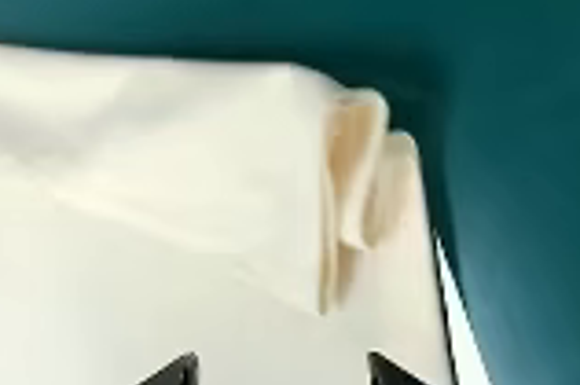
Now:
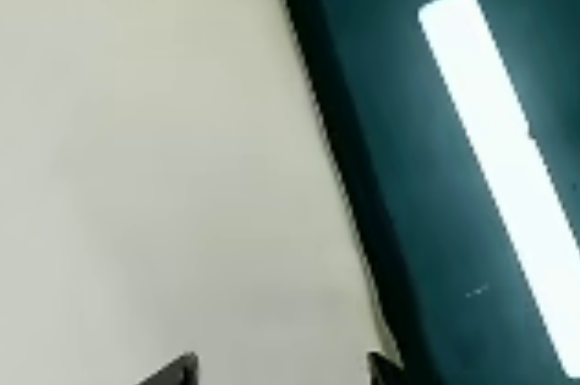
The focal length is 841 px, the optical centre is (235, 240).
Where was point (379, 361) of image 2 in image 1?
on the gripper
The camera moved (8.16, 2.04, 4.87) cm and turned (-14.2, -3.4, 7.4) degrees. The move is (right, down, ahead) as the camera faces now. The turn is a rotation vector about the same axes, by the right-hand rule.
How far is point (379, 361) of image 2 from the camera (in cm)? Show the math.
Same point in image 1: it moves with the camera, so can't triangulate
Depth ≈ 19.0 cm
